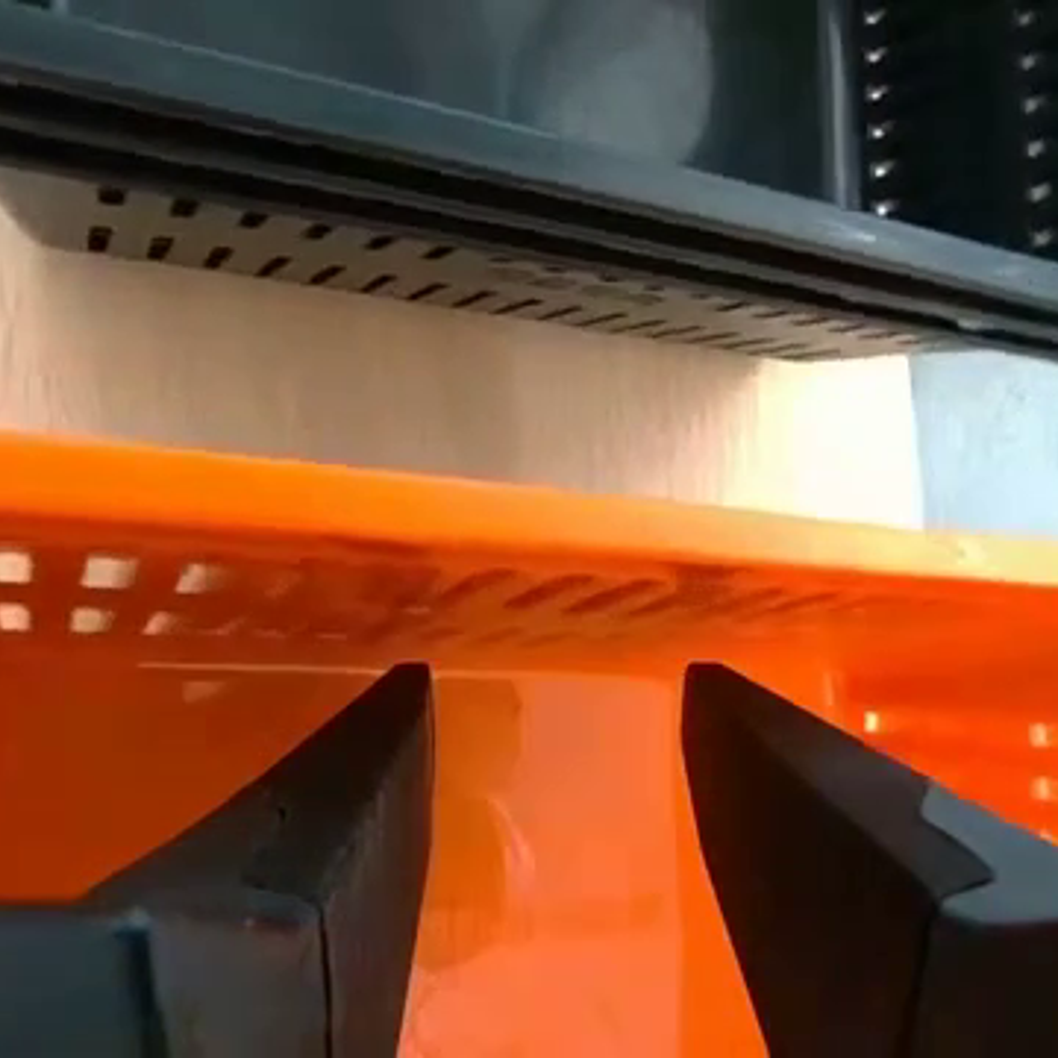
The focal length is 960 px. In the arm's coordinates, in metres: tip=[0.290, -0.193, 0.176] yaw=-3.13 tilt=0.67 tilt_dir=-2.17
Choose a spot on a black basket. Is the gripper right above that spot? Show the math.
Black basket: pixel (445, 148)
Where the gripper would land: (449, 699)
Offset right in the image ≈ -0.027 m
Offset up in the image ≈ 0.045 m
Image right, in the arm's axes = (cos(yaw), sin(yaw)) = (cos(-3.13), sin(-3.13)) = (-1.000, -0.012)
Image up, in the arm's axes = (-sin(yaw), cos(yaw)) = (0.012, -1.000)
Move = offset right × image right + offset up × image up = -0.027 × (-1.000, -0.012) + 0.045 × (0.012, -1.000) = (0.028, -0.045) m
New position = tip + move = (0.290, -0.193) + (0.028, -0.045) = (0.318, -0.238) m
Distance to move = √(0.028² + (-0.045)²) = 0.053 m
Lined up (within 0.02 m)? 0.053 ≥ 0.02, so no
